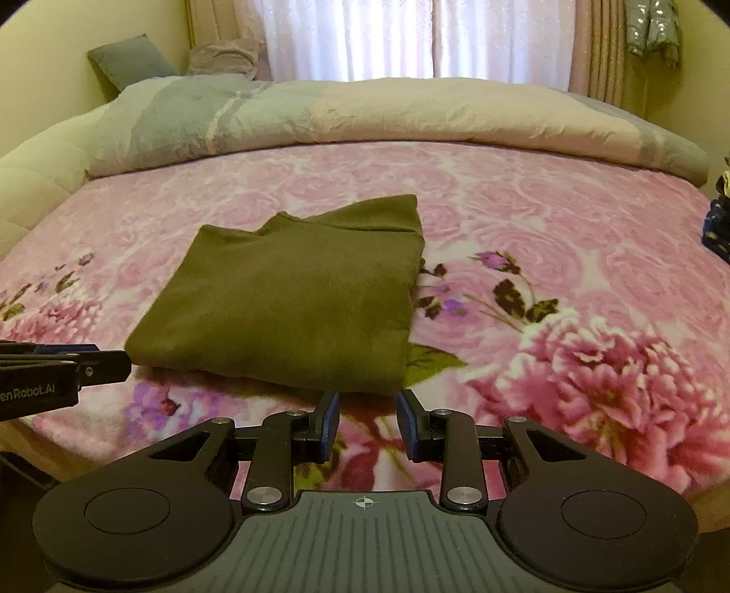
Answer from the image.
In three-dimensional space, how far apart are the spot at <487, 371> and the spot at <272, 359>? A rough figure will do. 159 mm
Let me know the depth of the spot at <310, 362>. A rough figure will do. 218 mm
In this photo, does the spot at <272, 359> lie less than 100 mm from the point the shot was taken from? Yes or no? no
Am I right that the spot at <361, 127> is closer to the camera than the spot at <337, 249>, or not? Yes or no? no
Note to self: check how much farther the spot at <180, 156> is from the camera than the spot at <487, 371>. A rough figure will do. 508 mm
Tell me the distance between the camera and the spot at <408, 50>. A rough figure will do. 1438 mm
